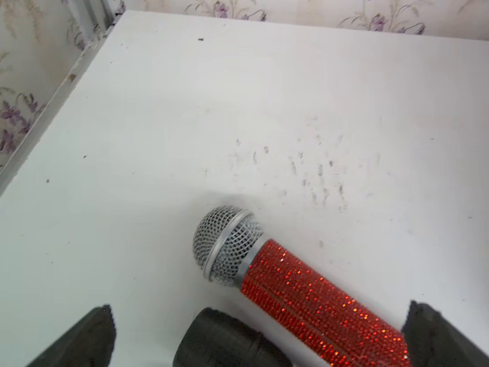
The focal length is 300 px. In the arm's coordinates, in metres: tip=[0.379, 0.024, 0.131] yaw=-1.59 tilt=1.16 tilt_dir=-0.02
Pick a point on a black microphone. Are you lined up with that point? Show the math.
Black microphone: pixel (233, 359)
Where the gripper would land if it went straight down: (264, 360)
Error right in the picture ≈ -0.016 m
Error up in the picture ≈ 0.001 m
Picture right, in the arm's axes = (cos(yaw), sin(yaw)) = (cos(-1.59), sin(-1.59)) = (-0.019, -1.000)
Picture up, in the arm's axes = (-sin(yaw), cos(yaw)) = (1.000, -0.019)
Move = error right · picture right + error up · picture up = -0.016 · (-0.019, -1.000) + 0.001 · (1.000, -0.019) = (0.001, 0.016) m
Target = tip + move = (0.379, 0.024) + (0.001, 0.016) = (0.380, 0.040) m
Length of the move = √(0.001² + 0.016²) = 0.016 m
Lined up (within 0.02 m)? 0.016 < 0.02, so yes
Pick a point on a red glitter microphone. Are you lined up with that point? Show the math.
Red glitter microphone: pixel (326, 318)
Where the gripper would land if it went straight down: (264, 360)
Error right in the picture ≈ 0.037 m
Error up in the picture ≈ 0.020 m
Picture right, in the arm's axes = (cos(yaw), sin(yaw)) = (cos(-1.59), sin(-1.59)) = (-0.019, -1.000)
Picture up, in the arm's axes = (-sin(yaw), cos(yaw)) = (1.000, -0.019)
Move = error right · picture right + error up · picture up = 0.037 · (-0.019, -1.000) + 0.020 · (1.000, -0.019) = (0.019, -0.037) m
Target = tip + move = (0.379, 0.024) + (0.019, -0.037) = (0.398, -0.013) m
Length of the move = √(0.019² + (-0.037)²) = 0.042 m
Lined up (within 0.02 m)? 0.042 ≥ 0.02, so no
